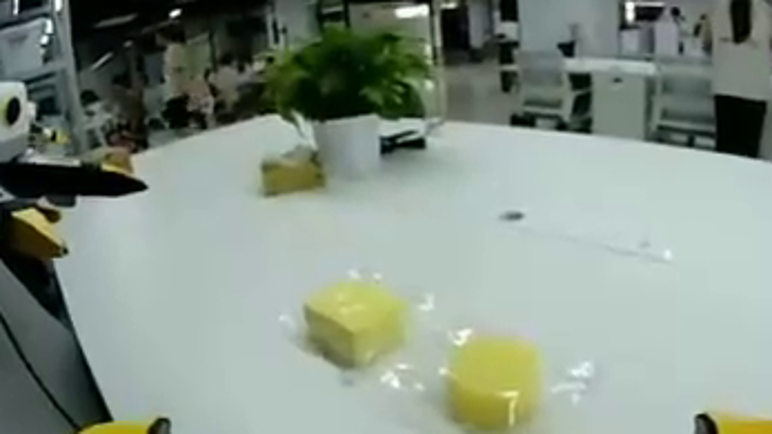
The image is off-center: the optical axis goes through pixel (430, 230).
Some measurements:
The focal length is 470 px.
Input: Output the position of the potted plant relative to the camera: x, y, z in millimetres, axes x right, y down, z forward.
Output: (-180, -272, 901)
